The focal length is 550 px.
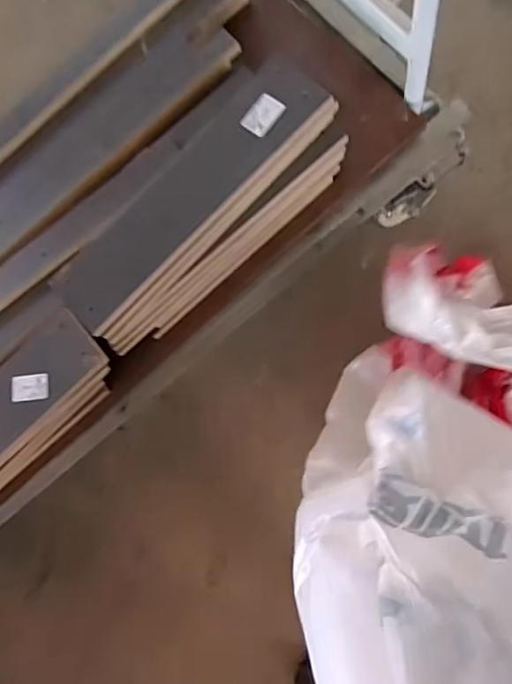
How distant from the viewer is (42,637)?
126.9 centimetres

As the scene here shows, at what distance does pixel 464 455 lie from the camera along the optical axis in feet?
2.35

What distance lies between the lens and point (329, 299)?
1.19 metres

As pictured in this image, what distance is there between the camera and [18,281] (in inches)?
35.67

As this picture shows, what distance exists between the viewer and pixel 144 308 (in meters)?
0.85

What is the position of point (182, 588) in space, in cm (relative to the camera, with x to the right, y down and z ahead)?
(-16.0, 53.4, 118.8)

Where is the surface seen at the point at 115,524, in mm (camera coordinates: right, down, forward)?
(-314, 406, 1219)

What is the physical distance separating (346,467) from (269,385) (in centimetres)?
31.6

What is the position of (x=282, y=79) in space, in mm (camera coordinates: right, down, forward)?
(39, -380, 792)

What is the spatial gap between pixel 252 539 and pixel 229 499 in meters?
0.10

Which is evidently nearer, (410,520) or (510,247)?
(410,520)

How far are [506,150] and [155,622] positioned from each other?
1250 mm

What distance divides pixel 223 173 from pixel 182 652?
997mm

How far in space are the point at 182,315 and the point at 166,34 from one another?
0.49 m

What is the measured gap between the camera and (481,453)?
721mm

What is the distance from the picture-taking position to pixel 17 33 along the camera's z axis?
4.900 ft

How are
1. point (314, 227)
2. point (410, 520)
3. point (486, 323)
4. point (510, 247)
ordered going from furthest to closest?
point (510, 247) > point (314, 227) > point (486, 323) > point (410, 520)

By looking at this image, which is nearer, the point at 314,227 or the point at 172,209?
the point at 172,209

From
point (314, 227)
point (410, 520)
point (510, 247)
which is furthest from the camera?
point (510, 247)

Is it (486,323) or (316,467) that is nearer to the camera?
(486,323)

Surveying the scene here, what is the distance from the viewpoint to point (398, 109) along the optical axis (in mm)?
910

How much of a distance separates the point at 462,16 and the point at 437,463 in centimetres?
93.4

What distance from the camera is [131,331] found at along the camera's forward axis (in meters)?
0.88
